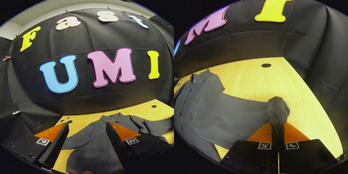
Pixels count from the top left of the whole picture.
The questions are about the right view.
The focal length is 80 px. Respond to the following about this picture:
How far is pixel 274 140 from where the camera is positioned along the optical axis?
0.074m

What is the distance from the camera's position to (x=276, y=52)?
456 millimetres

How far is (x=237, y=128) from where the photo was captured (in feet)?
0.474

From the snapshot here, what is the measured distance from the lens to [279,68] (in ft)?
1.143

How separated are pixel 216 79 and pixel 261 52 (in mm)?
324

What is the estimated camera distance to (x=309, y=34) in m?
0.301

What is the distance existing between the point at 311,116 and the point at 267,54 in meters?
0.464

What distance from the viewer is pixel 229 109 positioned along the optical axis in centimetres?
18.5

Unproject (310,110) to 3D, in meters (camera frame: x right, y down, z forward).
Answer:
(0.131, 0.072, 0.170)

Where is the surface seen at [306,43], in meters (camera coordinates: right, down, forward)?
(0.260, -0.315, 0.347)

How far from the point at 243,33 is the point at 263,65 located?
243 millimetres

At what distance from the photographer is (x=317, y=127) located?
0.419 feet

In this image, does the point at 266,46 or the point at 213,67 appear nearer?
the point at 266,46

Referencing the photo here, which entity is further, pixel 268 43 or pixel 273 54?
pixel 273 54

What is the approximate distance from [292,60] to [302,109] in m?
0.408

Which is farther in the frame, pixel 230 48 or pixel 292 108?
pixel 230 48

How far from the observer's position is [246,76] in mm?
320
